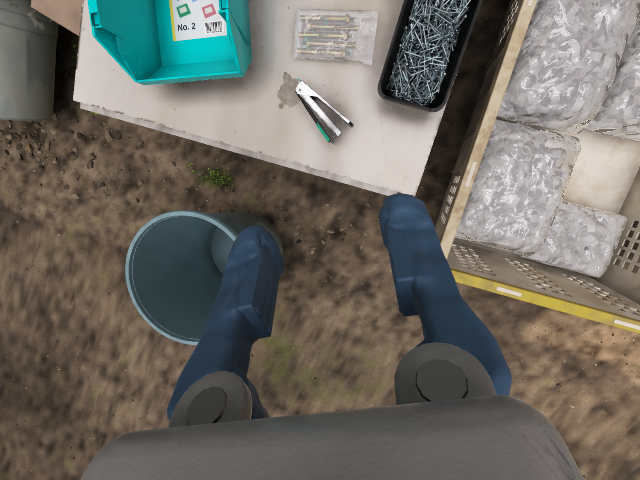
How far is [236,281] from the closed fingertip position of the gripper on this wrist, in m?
0.040

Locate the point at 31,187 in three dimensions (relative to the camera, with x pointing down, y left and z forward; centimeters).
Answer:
(-13.7, 75.2, 81.6)

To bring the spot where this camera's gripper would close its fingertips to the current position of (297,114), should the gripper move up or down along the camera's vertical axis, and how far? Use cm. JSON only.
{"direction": "up", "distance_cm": 19.3}

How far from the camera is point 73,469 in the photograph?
3.183ft

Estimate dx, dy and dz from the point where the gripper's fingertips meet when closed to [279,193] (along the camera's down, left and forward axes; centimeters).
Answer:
(-10.5, 9.6, 59.2)

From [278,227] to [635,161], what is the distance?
0.719 m

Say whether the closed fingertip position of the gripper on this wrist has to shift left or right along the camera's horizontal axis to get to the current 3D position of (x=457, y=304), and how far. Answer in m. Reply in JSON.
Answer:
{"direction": "right", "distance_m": 0.029}

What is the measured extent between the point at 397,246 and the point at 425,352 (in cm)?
3.7

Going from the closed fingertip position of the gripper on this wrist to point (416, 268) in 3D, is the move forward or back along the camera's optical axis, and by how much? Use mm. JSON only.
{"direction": "back", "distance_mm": 38}

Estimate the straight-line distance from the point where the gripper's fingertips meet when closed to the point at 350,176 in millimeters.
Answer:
382

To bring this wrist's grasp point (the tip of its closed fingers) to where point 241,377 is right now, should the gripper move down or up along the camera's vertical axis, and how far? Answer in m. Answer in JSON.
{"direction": "down", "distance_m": 0.036}

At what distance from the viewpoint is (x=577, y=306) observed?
453 millimetres

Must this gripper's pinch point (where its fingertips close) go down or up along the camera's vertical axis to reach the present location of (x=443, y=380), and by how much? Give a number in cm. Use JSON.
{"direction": "down", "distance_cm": 2.9}

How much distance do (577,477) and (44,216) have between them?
109.6 centimetres

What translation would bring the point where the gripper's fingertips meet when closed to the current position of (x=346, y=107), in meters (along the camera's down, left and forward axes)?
(-0.199, -0.037, 0.350)

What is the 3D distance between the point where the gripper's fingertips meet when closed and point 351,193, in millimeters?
583

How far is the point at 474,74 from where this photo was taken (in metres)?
0.616

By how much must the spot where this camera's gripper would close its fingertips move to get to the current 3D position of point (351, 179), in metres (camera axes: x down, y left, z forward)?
(-0.095, -0.047, 0.376)

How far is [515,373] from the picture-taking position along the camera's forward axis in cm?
71.0

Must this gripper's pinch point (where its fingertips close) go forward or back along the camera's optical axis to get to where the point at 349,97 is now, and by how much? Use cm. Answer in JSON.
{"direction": "forward", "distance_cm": 34.7}
